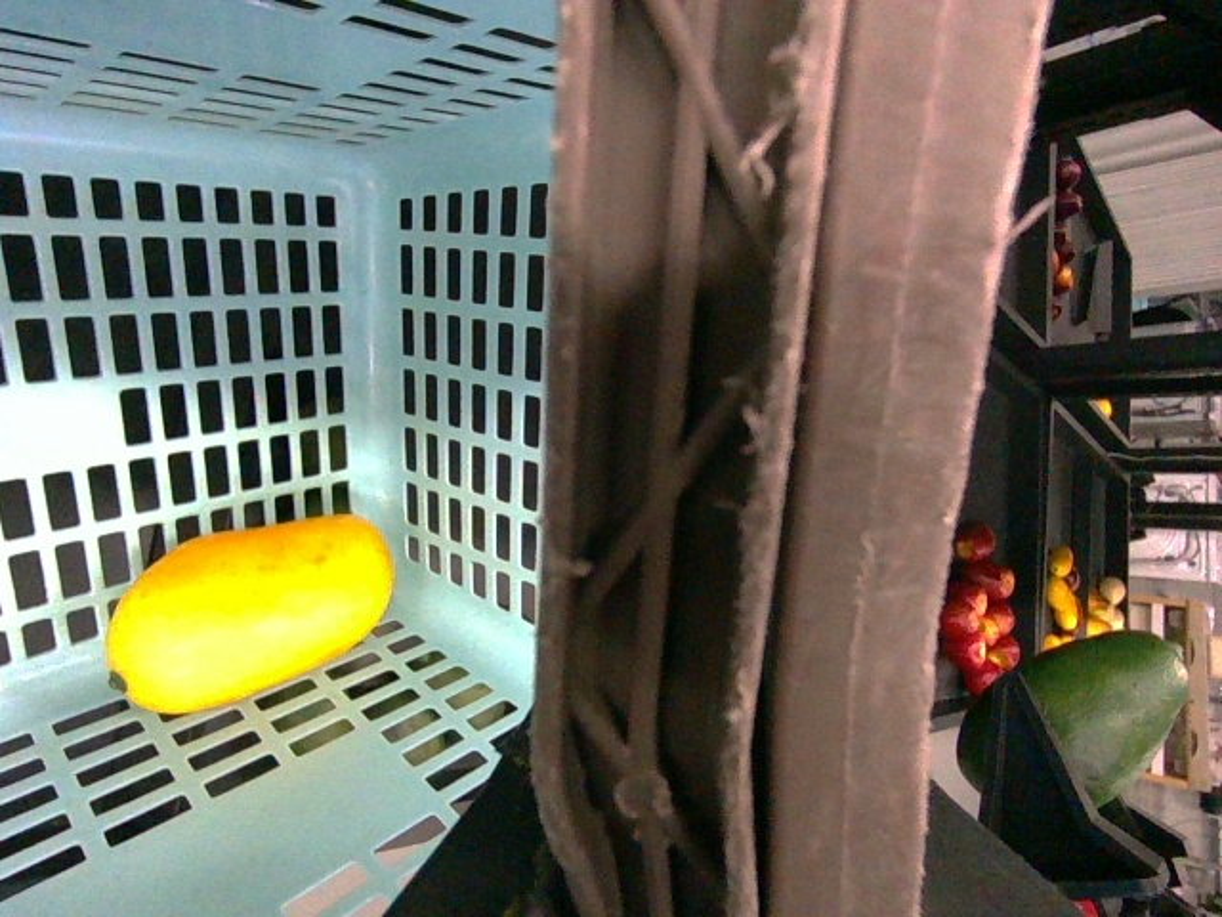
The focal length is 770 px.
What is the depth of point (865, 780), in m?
0.056
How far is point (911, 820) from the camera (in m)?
0.057
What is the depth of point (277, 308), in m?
0.307
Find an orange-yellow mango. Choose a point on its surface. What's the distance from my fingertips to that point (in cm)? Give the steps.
Where the fingertips would meet: pixel (687, 607), depth ≈ 10.2 cm
Orange-yellow mango: pixel (251, 606), depth ≈ 27.7 cm
Ahead = object depth − fingertip depth = 27.7 − 10.2 = 17.5 cm
Right of the fingertips ≈ -14.1 cm
Down from the fingertips ≈ 3.2 cm
Distance = √(ahead² + right² + down²) = √(17.5² + (-14.1)² + 3.2²) = 22.7 cm
